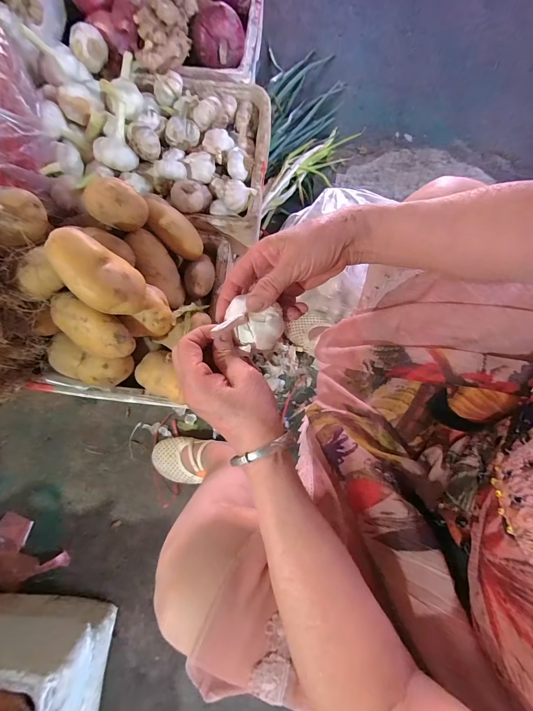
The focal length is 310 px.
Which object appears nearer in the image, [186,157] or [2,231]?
[2,231]

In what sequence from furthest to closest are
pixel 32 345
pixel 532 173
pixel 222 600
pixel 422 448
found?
pixel 532 173 → pixel 32 345 → pixel 422 448 → pixel 222 600

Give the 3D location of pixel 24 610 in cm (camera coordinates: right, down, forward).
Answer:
(-46.1, 48.5, 59.4)

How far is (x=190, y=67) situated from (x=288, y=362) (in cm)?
62.1

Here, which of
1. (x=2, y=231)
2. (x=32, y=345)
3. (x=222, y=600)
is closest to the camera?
(x=222, y=600)

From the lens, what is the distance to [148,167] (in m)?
0.57

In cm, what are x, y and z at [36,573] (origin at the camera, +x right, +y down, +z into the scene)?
(-50.4, 47.6, 68.2)

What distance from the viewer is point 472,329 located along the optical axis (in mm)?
325

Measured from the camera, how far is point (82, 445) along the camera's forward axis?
2.431ft

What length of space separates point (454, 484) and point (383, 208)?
0.27 meters

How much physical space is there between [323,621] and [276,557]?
0.05 metres

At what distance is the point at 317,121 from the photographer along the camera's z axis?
881 mm

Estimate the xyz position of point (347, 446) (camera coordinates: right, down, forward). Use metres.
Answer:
(0.085, 0.095, 0.326)

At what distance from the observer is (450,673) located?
0.791 ft

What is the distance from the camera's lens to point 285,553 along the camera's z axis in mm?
241

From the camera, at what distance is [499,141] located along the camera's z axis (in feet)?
2.95

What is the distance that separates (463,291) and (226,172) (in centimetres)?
46.3

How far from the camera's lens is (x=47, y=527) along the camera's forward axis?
27.76 inches

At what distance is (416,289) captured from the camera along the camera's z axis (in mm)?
367

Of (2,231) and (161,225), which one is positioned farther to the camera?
(161,225)

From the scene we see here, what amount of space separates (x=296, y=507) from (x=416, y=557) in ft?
0.40

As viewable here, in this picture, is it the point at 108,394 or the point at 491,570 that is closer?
the point at 491,570

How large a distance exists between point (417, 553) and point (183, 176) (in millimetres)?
607
